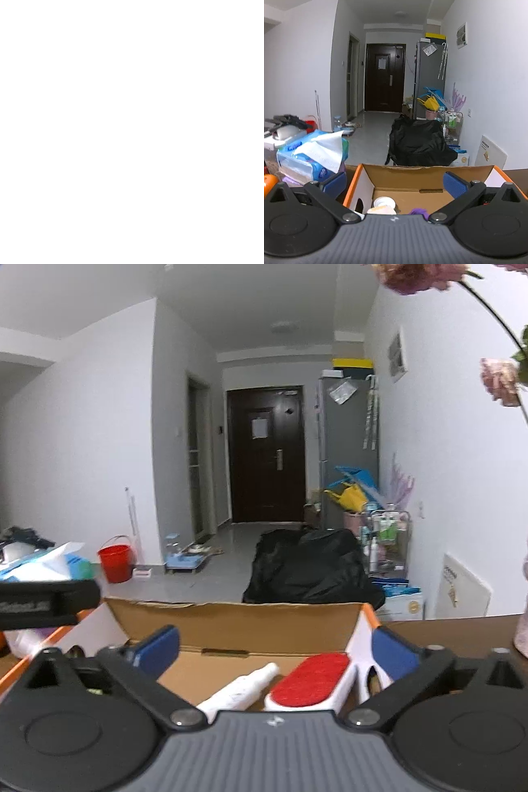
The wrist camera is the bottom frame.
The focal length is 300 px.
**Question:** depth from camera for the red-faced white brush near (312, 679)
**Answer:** 0.2 m or so.

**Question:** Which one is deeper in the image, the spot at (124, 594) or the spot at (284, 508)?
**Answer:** The spot at (284, 508) is farther.

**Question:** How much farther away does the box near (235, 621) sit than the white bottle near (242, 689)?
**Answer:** My estimate is 0.1 m.

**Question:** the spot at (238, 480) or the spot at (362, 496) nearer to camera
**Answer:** The spot at (362, 496) is closer to the camera.

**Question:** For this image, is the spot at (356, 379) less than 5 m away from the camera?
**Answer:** yes

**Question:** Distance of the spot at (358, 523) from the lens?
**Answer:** Depth: 2.1 m.

